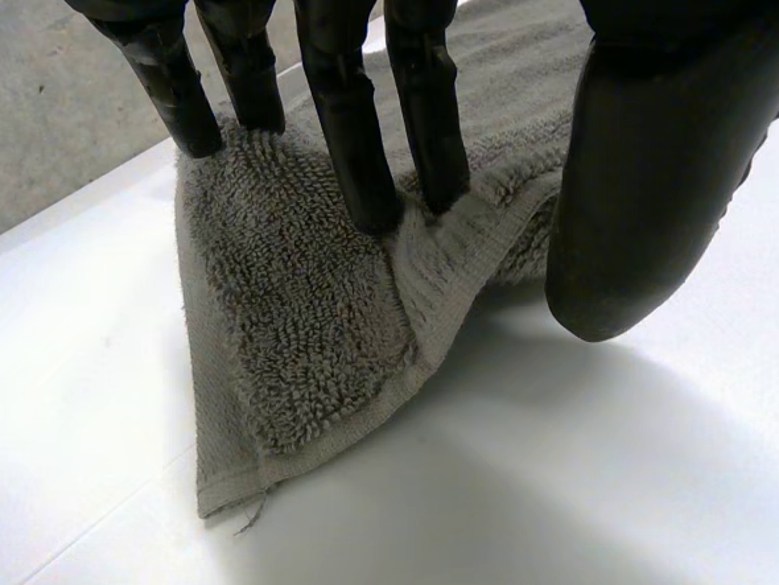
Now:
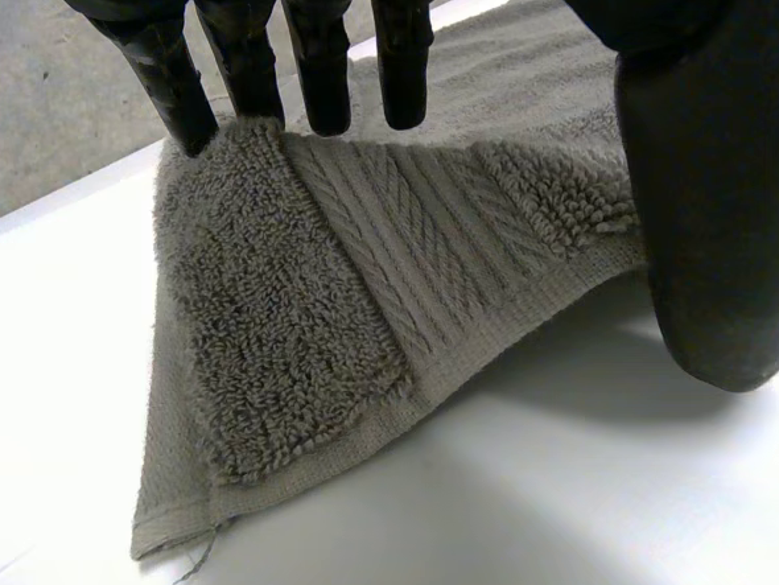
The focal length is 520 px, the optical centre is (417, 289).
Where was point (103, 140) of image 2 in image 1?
[102, 148]
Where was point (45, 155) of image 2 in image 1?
[47, 166]
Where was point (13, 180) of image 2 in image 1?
[18, 193]
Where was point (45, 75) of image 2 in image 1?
[41, 89]
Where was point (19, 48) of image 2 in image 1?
[13, 63]
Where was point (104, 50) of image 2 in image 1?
[97, 60]
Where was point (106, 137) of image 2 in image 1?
[104, 145]
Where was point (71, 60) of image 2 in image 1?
[65, 71]
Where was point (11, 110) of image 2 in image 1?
[10, 124]
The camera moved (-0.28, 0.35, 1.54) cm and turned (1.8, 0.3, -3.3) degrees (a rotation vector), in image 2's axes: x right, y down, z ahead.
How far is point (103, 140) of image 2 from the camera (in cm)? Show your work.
Same point in image 1: (102, 148)
Lens distortion: small
With the camera's turn undone = (102, 148) rotated by (-1.8, -0.3, 3.3) degrees = (109, 147)
Disparity in y = 147 - 140 = 7 px, too small to triangulate
Depth ~ 56.1 cm
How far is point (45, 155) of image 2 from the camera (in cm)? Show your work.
Same point in image 1: (47, 166)
Lens distortion: small
With the camera's turn undone = (47, 166) rotated by (-1.8, -0.3, 3.3) degrees = (53, 162)
Disparity in x = 53 - 45 = 8 px, too small to triangulate
Depth ~ 53.3 cm
